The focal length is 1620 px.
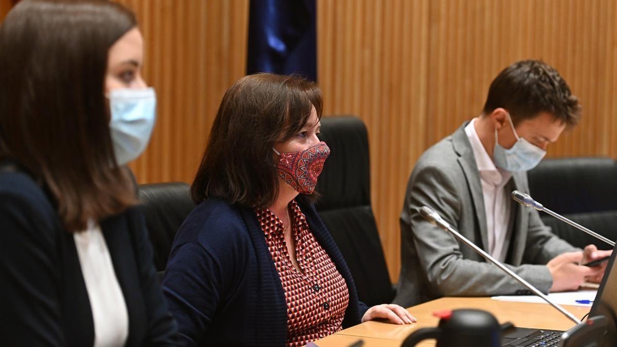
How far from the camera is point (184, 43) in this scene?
22.0 ft

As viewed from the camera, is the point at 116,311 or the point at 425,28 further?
the point at 425,28

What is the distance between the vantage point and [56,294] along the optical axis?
104 inches

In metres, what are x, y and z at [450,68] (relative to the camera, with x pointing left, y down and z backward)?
(-0.78, -0.58, -8.83)

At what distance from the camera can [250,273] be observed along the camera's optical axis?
4.00 meters

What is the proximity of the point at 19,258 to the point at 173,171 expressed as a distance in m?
4.13

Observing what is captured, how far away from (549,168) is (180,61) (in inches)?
74.9

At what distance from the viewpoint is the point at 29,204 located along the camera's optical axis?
8.44 feet

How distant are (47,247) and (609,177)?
215 inches

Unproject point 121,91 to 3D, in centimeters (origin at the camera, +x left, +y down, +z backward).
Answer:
(32, -14, -272)

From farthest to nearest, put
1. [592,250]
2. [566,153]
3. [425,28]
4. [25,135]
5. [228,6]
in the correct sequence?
[566,153], [425,28], [228,6], [592,250], [25,135]

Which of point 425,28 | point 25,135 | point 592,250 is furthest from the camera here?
point 425,28

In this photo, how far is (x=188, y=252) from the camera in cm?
389

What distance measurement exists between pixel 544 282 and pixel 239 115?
5.10 feet

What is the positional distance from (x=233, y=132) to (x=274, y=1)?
81.6 inches

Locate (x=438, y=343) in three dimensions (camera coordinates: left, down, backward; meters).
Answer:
(-0.20, 0.26, -2.43)

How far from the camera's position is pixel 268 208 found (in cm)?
432

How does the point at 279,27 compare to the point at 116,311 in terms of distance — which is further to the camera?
the point at 279,27

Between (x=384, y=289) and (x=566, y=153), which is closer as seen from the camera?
(x=384, y=289)

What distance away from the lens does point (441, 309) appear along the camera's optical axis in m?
4.84

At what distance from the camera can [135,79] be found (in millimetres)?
2781

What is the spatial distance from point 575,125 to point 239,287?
7.66ft

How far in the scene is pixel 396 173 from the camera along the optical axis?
8.50 metres
